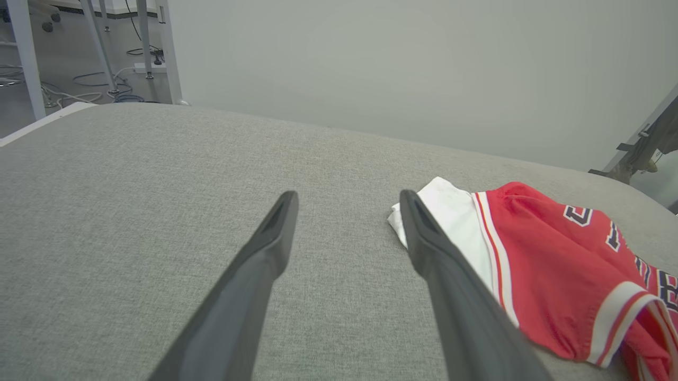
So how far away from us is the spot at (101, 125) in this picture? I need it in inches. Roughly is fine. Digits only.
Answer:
13
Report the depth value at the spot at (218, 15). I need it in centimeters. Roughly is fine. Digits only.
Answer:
54
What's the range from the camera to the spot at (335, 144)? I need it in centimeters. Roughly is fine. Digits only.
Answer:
37
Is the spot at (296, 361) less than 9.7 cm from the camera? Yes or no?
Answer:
No
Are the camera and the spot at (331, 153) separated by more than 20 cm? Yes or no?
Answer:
Yes
